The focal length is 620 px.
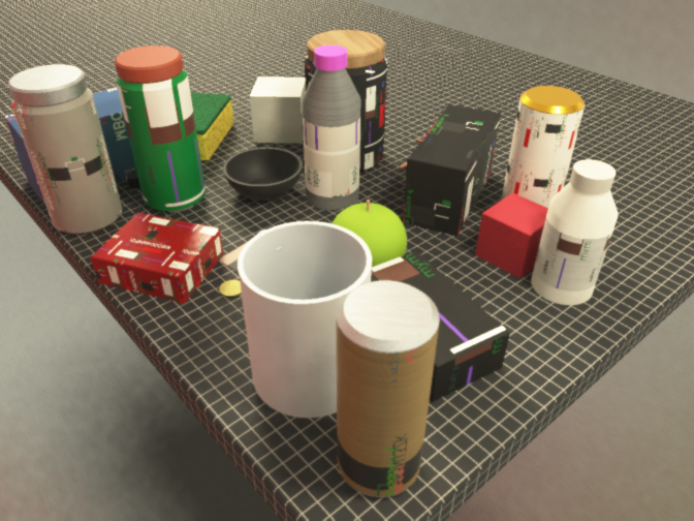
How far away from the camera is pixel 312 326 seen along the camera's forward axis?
0.372 metres

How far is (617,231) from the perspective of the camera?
60.5 centimetres

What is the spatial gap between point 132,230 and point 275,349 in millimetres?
234

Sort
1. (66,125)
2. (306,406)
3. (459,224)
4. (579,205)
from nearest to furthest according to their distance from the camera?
(306,406) → (579,205) → (66,125) → (459,224)

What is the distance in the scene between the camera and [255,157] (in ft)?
2.215

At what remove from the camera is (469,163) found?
0.562 meters

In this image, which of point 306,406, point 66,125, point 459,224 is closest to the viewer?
point 306,406

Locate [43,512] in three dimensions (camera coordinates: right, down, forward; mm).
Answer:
(-573, 475, 1150)

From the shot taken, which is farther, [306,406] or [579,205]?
[579,205]

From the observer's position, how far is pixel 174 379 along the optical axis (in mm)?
465

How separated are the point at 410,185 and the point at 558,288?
0.542 ft

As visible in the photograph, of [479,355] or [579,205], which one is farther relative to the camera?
[579,205]

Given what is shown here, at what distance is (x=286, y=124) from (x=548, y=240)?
1.192 ft

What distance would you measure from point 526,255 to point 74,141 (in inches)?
15.99

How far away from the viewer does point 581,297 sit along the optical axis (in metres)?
0.516

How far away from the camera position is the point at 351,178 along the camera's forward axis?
24.41 inches

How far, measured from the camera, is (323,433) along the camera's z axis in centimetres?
41.5

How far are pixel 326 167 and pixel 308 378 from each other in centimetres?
26.3

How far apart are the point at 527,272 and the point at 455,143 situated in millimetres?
142

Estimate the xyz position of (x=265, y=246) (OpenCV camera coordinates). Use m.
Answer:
(-0.056, -0.010, 0.422)

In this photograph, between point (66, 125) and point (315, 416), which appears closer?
point (315, 416)

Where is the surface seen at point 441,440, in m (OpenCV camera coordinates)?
(0.063, 0.120, 0.411)

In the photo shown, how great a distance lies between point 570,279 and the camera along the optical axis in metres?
0.503
